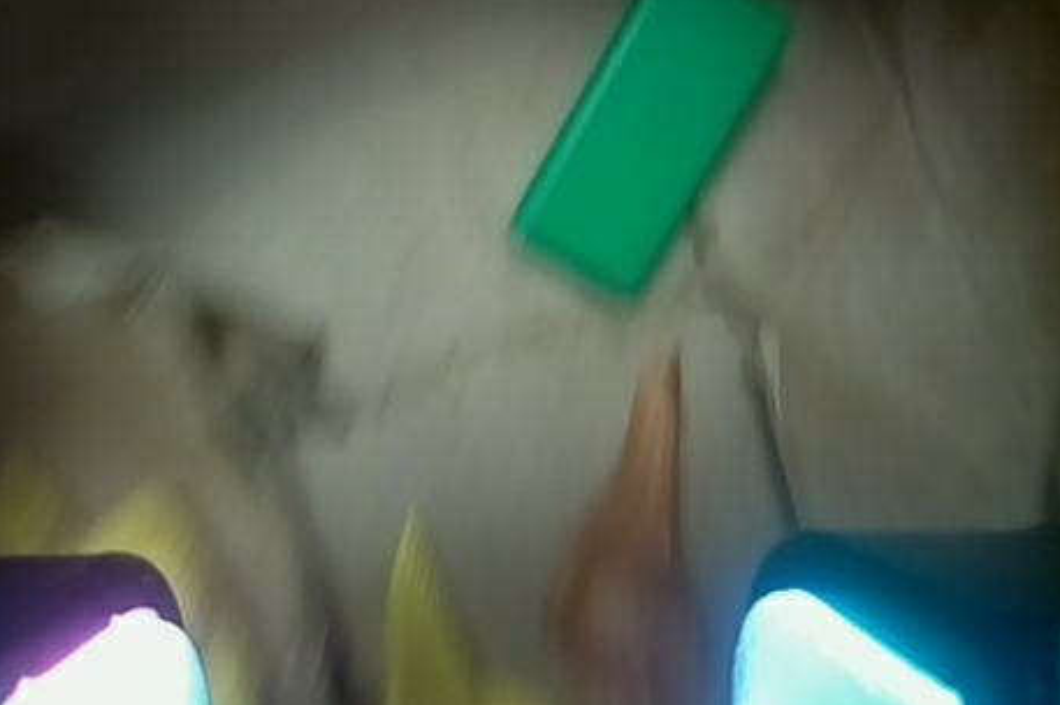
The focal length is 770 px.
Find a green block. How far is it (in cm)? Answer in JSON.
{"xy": [655, 121], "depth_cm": 15.8}
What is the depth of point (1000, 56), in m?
0.16
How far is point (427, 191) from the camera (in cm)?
16.5
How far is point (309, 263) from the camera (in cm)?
16.4
